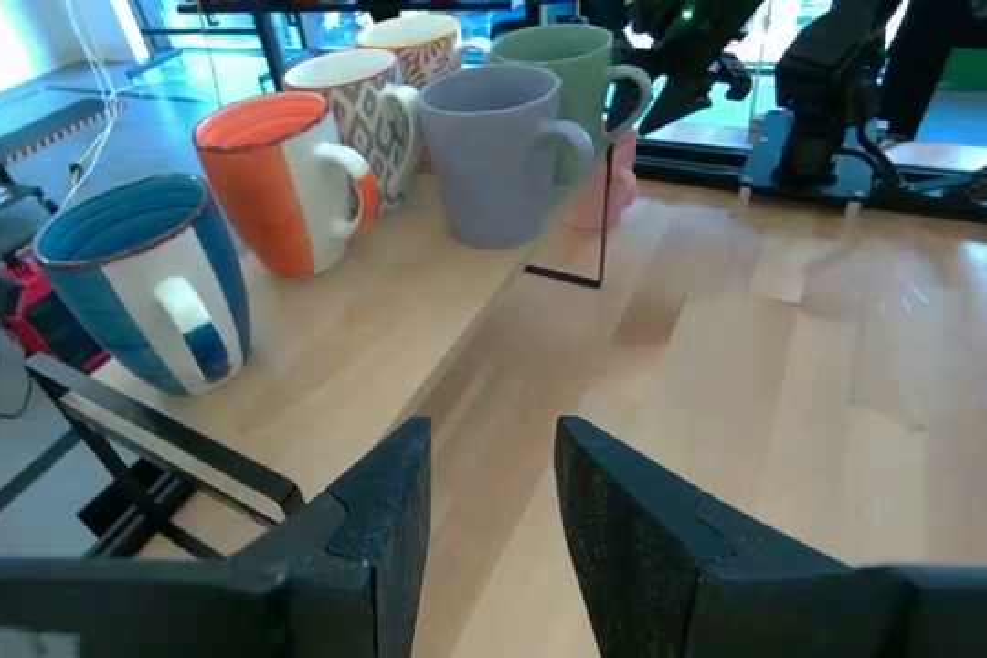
What's the overall length of the mug at column 136, row 249?
A. 6 centimeters
B. 12 centimeters
Answer: B.
How much is the width of the mug at column 136, row 249?
A. 13 centimeters
B. 8 centimeters
Answer: B.
Give me the depth of the mug at column 136, row 249.
A. 129 centimeters
B. 284 centimeters
C. 59 centimeters
D. 27 centimeters
Answer: D.
